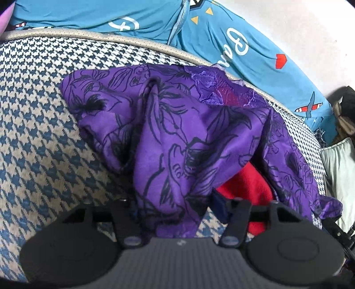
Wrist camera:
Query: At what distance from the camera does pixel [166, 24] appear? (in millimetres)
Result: Maybe 300 millimetres.
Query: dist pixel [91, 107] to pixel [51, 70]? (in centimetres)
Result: It comes to 15.1 centimetres.
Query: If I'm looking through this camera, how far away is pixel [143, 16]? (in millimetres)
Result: Depth: 273 millimetres.
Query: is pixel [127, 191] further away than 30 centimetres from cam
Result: no
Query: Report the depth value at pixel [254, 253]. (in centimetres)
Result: Looks like 5.1 centimetres.
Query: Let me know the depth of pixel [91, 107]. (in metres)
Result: It's roughly 0.157 metres from the lens.
